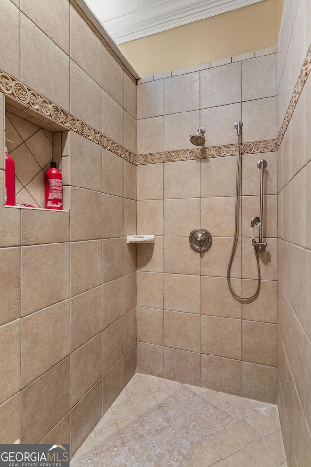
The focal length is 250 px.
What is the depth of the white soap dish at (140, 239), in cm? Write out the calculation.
Endpoints: (126, 239), (154, 238)
Real span ≈ 21.3 cm
Span in pixels = √((154 - 126)² + (239 - 238)²) = 28 px
Distance = focal length · real span / span in pixels = 250 · 21.3 / 28 = 190.2 cm
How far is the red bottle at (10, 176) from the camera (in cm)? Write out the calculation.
Endpoints: (6, 147), (7, 205)
Real span ≈ 23.0 cm
Span in pixels = √((7 - 6)² + (205 - 147)²) = 58 px
Distance = focal length · real span / span in pixels = 250 · 23.0 / 58 = 99.1 cm
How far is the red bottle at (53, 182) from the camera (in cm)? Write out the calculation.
Endpoints: (53, 161), (53, 209)
Real span ≈ 23.6 cm
Span in pixels = 209 - 161 = 48 px
Distance = focal length · real span / span in pixels = 250 · 23.6 / 48 = 122.9 cm
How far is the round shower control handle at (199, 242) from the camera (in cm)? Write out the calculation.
Endpoints: (200, 227), (200, 253)
Real span ≈ 18.3 cm
Span in pixels = 253 - 227 = 26 px
Distance = focal length · real span / span in pixels = 250 · 18.3 / 26 = 176.0 cm
